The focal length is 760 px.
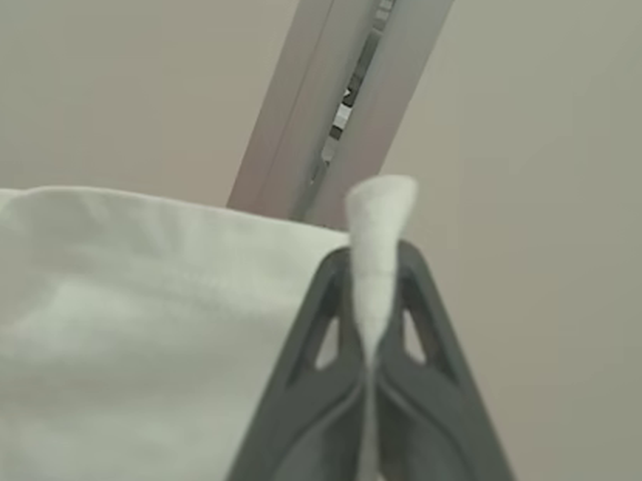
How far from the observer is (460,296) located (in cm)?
37.7

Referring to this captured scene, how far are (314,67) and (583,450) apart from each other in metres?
0.233

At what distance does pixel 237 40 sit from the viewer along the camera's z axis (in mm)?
417

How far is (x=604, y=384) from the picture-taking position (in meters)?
0.345

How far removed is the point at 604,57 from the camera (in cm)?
33.2

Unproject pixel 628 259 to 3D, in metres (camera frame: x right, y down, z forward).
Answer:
(0.138, 0.008, 0.335)

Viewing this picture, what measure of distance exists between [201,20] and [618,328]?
0.896ft

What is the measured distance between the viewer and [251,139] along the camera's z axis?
1.384ft

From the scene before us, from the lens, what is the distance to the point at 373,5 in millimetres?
386

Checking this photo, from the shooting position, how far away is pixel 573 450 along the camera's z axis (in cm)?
35.5

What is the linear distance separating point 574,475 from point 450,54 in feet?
0.687

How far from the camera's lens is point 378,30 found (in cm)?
38.9

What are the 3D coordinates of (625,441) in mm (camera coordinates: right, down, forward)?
(138, 91, 343)

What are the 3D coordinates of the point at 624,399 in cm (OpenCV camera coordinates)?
(13.7, 7.2, 34.2)

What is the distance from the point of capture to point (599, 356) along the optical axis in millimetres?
345

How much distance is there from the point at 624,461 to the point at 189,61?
30.7cm
